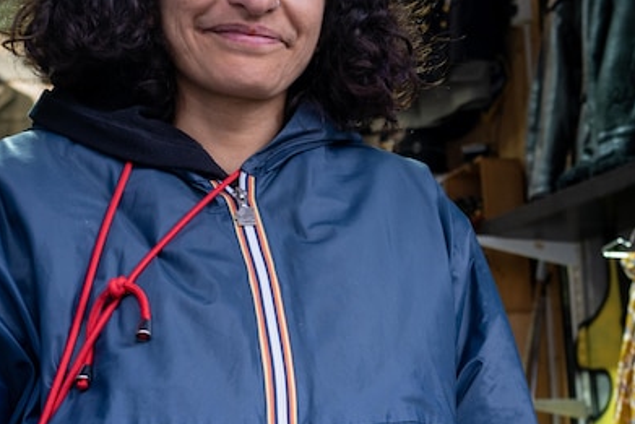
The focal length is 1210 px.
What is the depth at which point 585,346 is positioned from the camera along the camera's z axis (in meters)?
4.48

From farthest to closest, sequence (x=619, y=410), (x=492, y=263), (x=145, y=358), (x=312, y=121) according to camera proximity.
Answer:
(x=492, y=263)
(x=619, y=410)
(x=312, y=121)
(x=145, y=358)

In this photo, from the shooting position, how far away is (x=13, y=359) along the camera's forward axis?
1255mm

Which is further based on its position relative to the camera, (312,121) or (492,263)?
(492,263)

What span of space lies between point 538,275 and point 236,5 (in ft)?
11.6

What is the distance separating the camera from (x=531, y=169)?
4.51 m

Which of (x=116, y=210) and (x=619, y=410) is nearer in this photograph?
(x=116, y=210)

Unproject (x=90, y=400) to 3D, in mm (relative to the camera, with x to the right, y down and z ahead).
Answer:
(-223, 185, 1230)

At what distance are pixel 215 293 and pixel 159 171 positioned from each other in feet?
0.55

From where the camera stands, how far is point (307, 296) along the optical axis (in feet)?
4.32

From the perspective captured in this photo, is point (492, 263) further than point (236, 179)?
Yes

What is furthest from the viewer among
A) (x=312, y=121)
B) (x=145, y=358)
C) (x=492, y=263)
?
(x=492, y=263)

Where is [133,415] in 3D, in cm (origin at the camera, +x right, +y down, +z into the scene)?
(-18, 20, 121)

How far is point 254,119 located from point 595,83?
2803mm

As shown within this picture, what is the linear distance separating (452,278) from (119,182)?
16.1 inches

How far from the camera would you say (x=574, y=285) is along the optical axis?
4.57 metres

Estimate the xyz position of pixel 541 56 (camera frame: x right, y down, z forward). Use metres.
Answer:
(0.89, -0.62, 4.77)

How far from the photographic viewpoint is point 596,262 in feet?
14.9

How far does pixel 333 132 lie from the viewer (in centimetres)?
151

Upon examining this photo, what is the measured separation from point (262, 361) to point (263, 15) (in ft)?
1.37

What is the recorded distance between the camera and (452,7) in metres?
4.64

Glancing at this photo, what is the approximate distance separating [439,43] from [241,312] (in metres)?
3.31

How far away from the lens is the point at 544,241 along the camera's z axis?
4.54 m
